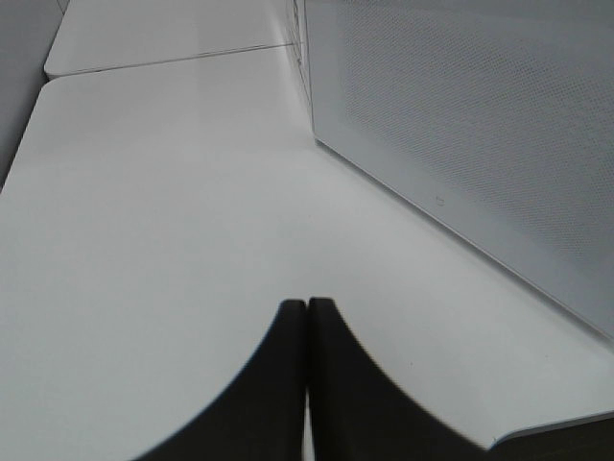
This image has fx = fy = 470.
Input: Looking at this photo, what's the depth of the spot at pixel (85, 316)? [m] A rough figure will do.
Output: That's 0.42 meters.
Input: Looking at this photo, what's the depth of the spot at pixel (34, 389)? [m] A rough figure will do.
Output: That's 0.38 meters.
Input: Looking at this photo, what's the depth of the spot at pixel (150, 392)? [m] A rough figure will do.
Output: That's 0.37 meters.
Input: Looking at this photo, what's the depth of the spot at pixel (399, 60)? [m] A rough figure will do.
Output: That's 0.36 meters.
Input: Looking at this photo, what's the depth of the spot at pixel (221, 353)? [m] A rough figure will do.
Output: That's 0.39 meters.
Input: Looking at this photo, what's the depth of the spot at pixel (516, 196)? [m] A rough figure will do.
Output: That's 0.33 meters.
